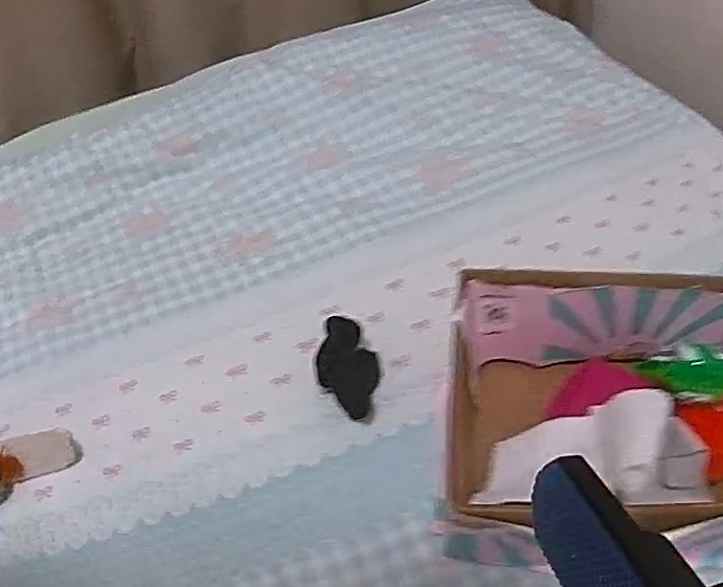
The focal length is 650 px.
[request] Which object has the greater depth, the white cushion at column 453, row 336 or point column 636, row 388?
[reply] I don't see a white cushion.
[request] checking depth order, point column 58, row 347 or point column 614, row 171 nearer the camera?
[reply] Point column 58, row 347 is nearer the lens.
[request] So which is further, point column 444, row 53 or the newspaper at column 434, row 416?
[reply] I don't see a newspaper.
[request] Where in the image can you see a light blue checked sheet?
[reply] column 153, row 234
